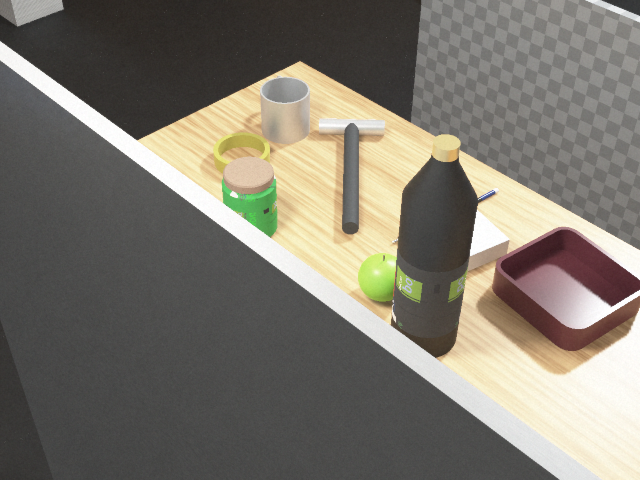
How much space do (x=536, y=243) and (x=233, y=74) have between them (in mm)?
2140

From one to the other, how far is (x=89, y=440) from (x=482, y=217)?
28.22 inches

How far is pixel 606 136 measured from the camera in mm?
1731

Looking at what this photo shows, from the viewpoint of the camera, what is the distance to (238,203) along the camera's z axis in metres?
1.28

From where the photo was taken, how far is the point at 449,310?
3.677 feet

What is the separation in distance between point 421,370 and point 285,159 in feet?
2.88

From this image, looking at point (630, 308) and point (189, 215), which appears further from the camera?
point (630, 308)

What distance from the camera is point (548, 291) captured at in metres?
1.26

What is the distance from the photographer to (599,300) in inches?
49.17

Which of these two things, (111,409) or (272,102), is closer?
(111,409)

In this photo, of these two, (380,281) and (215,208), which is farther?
(380,281)

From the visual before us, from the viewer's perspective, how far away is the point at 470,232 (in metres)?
1.05

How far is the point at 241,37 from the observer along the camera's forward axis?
11.282 feet

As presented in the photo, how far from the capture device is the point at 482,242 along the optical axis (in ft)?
4.25

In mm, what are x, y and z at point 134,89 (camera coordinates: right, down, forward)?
(-647, -525, 3164)

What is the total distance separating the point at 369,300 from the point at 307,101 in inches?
15.94

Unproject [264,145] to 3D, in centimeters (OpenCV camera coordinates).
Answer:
(-9.0, -15.4, 147.7)
